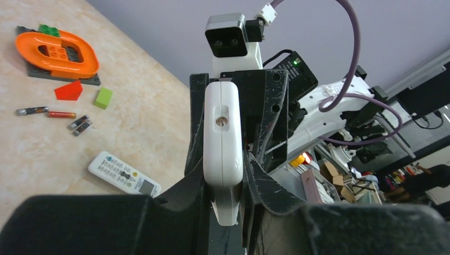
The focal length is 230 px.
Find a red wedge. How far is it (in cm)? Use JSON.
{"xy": [69, 91], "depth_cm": 43.9}
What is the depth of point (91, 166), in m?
0.381
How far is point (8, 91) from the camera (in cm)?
37.9
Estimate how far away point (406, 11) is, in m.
0.655
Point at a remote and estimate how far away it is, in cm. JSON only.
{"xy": [223, 138], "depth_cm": 10.1}
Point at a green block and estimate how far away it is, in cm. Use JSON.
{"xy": [103, 98], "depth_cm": 49.4}
